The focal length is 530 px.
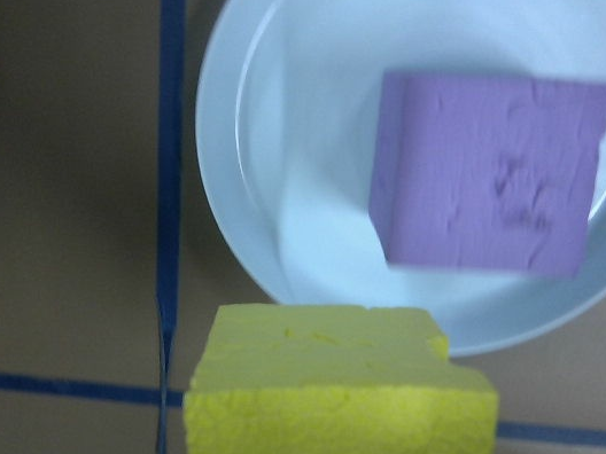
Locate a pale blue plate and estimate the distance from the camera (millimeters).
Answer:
(256, 174), 231 millimeters

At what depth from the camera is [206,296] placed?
24.9cm

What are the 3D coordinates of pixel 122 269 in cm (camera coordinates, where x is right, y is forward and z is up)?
(-8.5, 24.6, -2.0)

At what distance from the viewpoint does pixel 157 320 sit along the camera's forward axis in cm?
25.3

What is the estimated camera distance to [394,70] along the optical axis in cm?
21.9

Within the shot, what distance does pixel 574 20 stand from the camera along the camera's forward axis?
21.3 cm

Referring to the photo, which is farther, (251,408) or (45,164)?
(45,164)

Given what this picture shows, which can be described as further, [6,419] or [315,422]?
[6,419]

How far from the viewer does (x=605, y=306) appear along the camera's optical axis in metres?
0.25

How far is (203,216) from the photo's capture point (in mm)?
238

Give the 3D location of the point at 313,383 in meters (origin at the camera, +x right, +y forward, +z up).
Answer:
(0.002, 0.105, -0.031)

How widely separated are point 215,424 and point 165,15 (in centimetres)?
17.2

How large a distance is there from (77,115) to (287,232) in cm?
10.4

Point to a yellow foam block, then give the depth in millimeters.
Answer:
[340, 416], 104 millimeters

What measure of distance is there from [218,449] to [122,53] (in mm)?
174

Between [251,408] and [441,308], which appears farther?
[441,308]

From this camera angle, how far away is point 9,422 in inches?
10.60

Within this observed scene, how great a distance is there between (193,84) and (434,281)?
0.14m

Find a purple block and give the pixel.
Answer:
(487, 170)

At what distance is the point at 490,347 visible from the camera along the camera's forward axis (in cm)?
23.8
